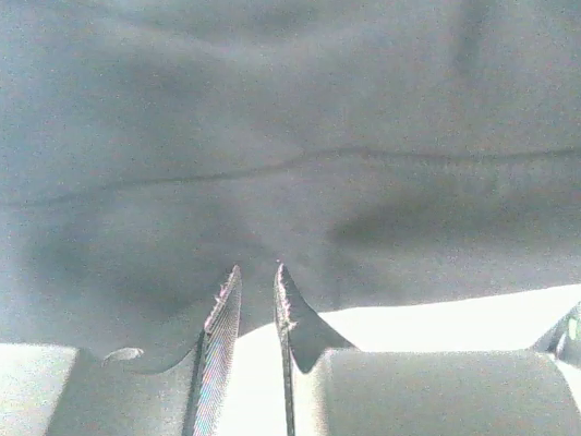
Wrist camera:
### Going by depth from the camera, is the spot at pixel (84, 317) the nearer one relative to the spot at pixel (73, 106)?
no

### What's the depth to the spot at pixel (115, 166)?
0.161 m from the camera.

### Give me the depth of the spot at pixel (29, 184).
Around 0.152 m.

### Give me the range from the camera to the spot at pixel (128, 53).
0.146 m.

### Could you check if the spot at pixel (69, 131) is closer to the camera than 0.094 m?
no

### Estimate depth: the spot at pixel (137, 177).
I'd estimate 0.166 m.

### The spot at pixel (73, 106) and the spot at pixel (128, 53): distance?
My estimate is 0.027 m.

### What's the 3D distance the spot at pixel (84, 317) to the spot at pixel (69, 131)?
About 0.079 m.

